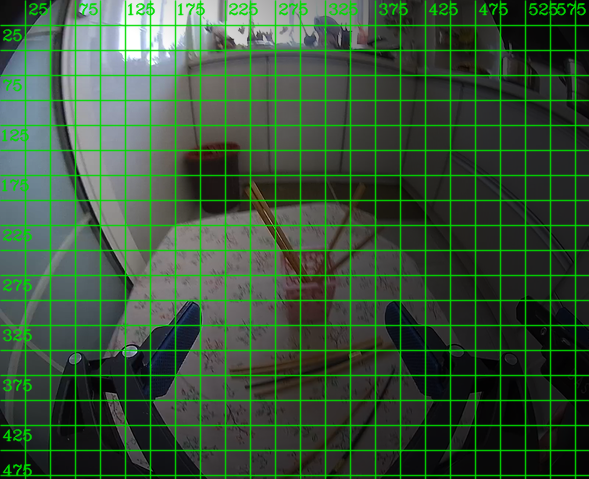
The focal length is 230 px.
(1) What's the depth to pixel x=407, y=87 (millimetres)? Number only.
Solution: 917
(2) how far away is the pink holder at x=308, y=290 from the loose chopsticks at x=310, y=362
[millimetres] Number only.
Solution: 111
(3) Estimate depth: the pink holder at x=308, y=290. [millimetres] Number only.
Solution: 303
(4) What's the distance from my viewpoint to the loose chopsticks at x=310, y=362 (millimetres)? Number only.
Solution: 299
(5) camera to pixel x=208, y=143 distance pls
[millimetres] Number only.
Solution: 1095
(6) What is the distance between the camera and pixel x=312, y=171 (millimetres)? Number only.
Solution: 1265
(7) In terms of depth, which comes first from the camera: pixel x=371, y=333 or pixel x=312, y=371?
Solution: pixel x=312, y=371
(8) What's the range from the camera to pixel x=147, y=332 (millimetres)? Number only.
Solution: 319
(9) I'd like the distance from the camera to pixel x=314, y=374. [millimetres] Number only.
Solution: 287
